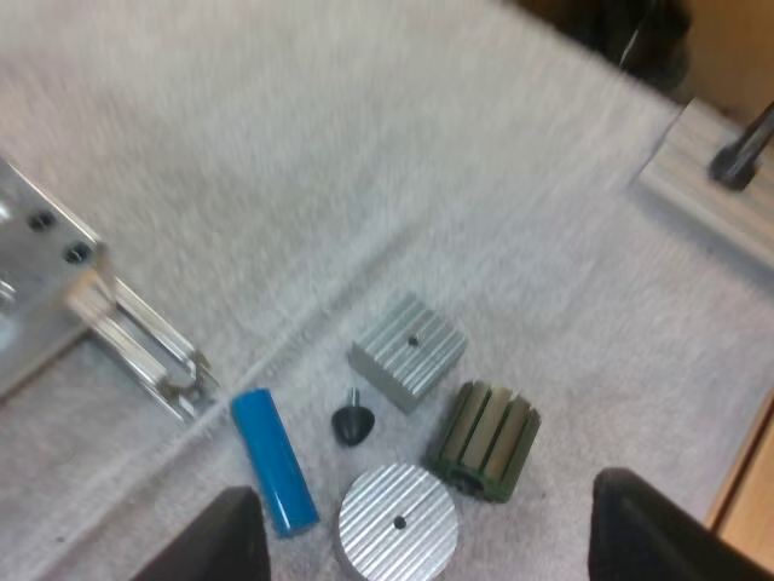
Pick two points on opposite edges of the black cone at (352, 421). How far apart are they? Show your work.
Physical size ≈ 1.9 cm
Opposite edges: (338, 442), (363, 407)
Size in the image = √((363 - 338)² + (442 - 407)²) = 43 px
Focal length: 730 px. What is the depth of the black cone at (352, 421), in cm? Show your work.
Distance from the camera = focal length × physical size / size in the image = 730 × 1.9 / 43 = 32.3 cm
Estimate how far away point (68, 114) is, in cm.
37.4
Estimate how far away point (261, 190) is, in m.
0.383
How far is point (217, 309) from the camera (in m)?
0.350
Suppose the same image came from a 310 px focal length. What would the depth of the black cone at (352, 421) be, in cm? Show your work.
Distance from the camera = focal length × physical size / size in the image = 310 × 1.9 / 43 = 13.7 cm
